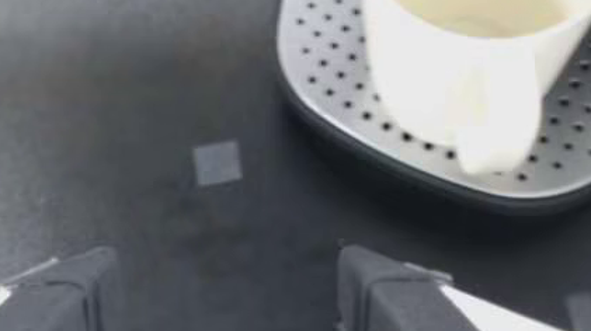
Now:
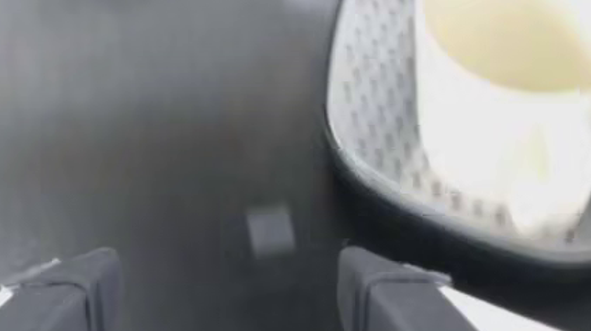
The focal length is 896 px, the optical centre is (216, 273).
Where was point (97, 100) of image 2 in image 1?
[46, 24]
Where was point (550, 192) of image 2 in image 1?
[495, 137]
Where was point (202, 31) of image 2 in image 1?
out of view
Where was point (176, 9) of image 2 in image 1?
out of view
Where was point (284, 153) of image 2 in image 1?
[236, 85]
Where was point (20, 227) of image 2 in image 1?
out of view
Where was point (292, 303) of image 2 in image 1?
[238, 242]
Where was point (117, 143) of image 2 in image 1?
[65, 71]
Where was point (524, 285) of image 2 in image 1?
[475, 228]
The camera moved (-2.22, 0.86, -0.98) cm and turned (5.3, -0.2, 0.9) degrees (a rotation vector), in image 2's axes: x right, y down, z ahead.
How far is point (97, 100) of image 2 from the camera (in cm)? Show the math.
In image 1: (46, 24)
Lens distortion: small
Corrected for the turn = (46, 24) rotated by (-5.3, 0.2, -0.9) degrees = (50, 114)
Disparity in x = 50 - 97 = -47 px
Pixels from centre = 50 - 216 = -166 px
Depth = (focal length * move right - pixels from centre * move ahead) / disparity = (896 * (-2.22) - (-166) * (-0.98)) / (-47) = (-1989.12 - 162.68) / (-47) = -2151.8 / (-47) = 45.8 cm
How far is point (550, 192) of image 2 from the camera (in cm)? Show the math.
In image 1: (495, 137)
Lens distortion: small
Corrected for the turn = (495, 137) rotated by (-5.3, 0.2, -0.9) degrees = (494, 216)
Disparity in x = 494 - 550 = -56 px
Pixels from centre = 494 - 216 = 278 px
Depth = (focal length * move right - pixels from centre * move ahead) / disparity = (896 * (-2.22) - 278 * (-0.98)) / (-56) = (-1989.12 - (-272.44)) / (-56) = -1716.68 / (-56) = 30.7 cm
